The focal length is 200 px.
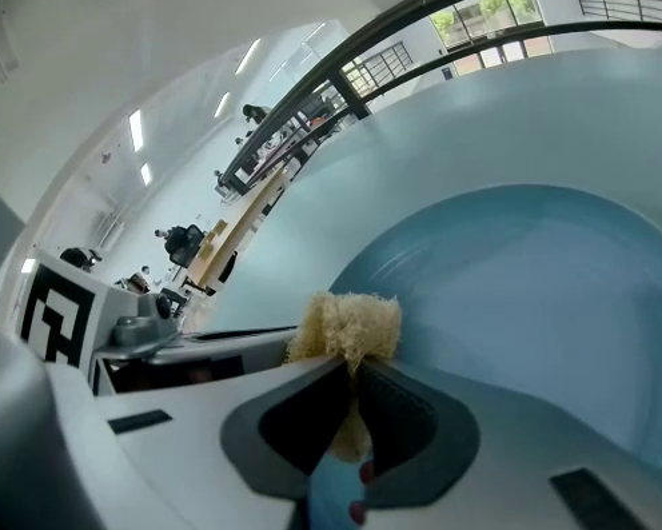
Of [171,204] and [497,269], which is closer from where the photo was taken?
[497,269]

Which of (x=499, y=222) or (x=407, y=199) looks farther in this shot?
(x=407, y=199)

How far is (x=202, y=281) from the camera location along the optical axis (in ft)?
2.81

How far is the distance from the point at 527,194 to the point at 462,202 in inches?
1.80

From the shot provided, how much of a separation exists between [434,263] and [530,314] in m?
0.07

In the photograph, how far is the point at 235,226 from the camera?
98.1 cm

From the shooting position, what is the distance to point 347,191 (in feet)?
1.04

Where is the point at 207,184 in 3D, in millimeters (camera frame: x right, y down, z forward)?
(-3418, -2114, 4804)

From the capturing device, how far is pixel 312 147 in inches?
108.31

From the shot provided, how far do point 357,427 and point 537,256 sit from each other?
0.497 feet

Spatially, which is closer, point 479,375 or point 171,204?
point 479,375

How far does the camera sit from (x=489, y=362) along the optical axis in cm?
8.2

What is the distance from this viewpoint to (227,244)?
3.110 feet

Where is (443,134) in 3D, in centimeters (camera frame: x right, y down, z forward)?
(16.5, -19.5, 23.1)

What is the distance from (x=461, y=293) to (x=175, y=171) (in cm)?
621.1

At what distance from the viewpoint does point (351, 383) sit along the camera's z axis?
0.10m

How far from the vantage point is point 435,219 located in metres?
0.13

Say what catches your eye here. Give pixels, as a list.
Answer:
- plate [555,297]
